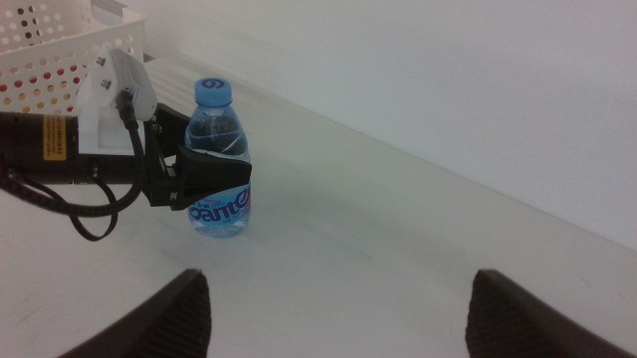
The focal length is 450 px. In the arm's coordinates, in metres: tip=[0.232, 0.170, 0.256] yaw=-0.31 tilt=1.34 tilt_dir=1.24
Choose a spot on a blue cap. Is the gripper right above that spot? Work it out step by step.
Blue cap: at (213, 89)
Where the gripper would land: below the picture
Offset right in the picture ≈ -0.091 m
Offset up in the picture ≈ 0.277 m
Picture right, in the arm's axes = (cos(yaw), sin(yaw)) = (cos(-0.31), sin(-0.31)) = (0.952, -0.305)
Picture up, in the arm's axes = (-sin(yaw), cos(yaw)) = (0.305, 0.952)
Move = offset right · picture right + offset up · picture up = -0.091 · (0.952, -0.305) + 0.277 · (0.305, 0.952) = (-0.002, 0.291) m
Target = tip + move = (0.232, 0.170) + (-0.002, 0.291) = (0.230, 0.461) m
Distance to move = √((-0.002)² + 0.291²) = 0.291 m
Lined up (within 0.02 m)? 0.291 ≥ 0.02, so no
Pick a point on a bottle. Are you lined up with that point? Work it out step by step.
Bottle: at (215, 134)
Where the gripper would land: below the picture
Offset right in the picture ≈ -0.089 m
Offset up in the picture ≈ 0.272 m
Picture right, in the arm's axes = (cos(yaw), sin(yaw)) = (cos(-0.31), sin(-0.31)) = (0.952, -0.305)
Picture up, in the arm's axes = (-sin(yaw), cos(yaw)) = (0.305, 0.952)
Move = offset right · picture right + offset up · picture up = -0.089 · (0.952, -0.305) + 0.272 · (0.305, 0.952) = (-0.002, 0.286) m
Target = tip + move = (0.232, 0.170) + (-0.002, 0.286) = (0.230, 0.456) m
Distance to move = √((-0.002)² + 0.286²) = 0.286 m
Lined up (within 0.02 m)? 0.286 ≥ 0.02, so no
